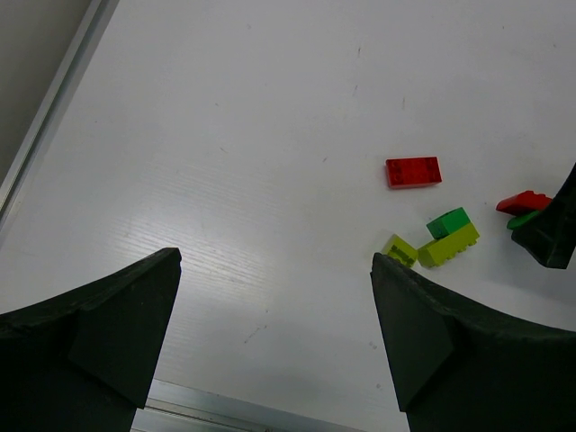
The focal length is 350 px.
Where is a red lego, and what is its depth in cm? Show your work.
Location: (412, 171)
Opposite edges: (413, 157), (414, 186)
Span in pixels = √((414 − 413)² + (186 − 157)²) = 29 px
Real span ≈ 3.4 cm
Depth = focal length × real span ÷ span in pixels = 350 × 3.4 ÷ 29 = 41.0 cm
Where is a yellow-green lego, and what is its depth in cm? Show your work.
Location: (436, 252)
Opposite edges: (419, 261), (477, 232)
Span in pixels = √((477 − 419)² + (261 − 232)²) = 65 px
Real span ≈ 6.9 cm
Depth = focal length × real span ÷ span in pixels = 350 × 6.9 ÷ 65 = 37.2 cm
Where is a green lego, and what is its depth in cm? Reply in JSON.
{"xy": [454, 220], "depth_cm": 38.4}
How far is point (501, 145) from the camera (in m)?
0.450
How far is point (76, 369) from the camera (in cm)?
7.8
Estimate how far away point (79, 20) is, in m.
0.440
